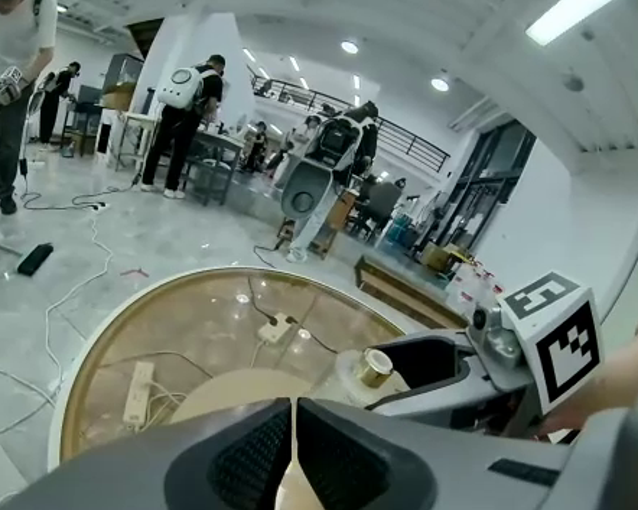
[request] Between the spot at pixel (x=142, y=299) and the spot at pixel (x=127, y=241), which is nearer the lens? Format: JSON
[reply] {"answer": "spot at pixel (x=142, y=299)"}
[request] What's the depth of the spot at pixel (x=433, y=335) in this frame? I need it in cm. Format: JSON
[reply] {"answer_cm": 20.1}
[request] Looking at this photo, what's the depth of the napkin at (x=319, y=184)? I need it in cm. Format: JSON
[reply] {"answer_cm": null}
